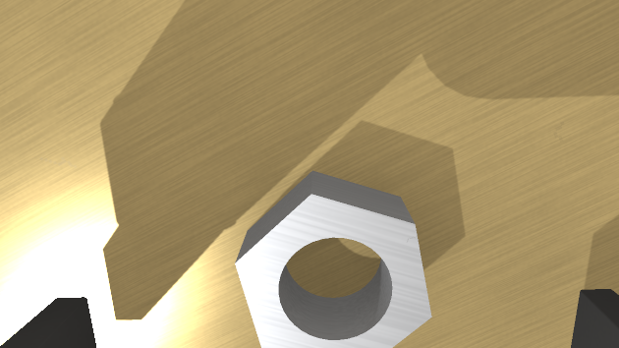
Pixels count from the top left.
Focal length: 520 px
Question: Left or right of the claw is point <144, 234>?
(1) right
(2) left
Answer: 2

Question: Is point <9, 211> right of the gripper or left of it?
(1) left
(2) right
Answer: 1

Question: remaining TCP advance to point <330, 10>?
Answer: 12 mm

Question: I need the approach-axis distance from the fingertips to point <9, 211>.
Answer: 11 mm

